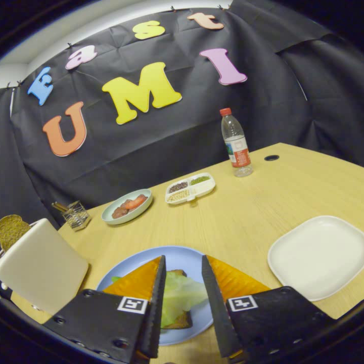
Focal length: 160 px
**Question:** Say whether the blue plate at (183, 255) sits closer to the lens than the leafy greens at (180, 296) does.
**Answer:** no

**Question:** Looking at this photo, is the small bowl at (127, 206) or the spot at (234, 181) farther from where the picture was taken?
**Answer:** the small bowl at (127, 206)

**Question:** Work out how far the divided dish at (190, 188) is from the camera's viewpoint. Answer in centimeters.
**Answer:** about 50.9 centimeters

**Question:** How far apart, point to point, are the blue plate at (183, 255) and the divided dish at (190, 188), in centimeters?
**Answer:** about 30.0 centimeters

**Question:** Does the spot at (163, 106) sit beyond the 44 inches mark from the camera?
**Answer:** no

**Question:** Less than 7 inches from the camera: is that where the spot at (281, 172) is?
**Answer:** no

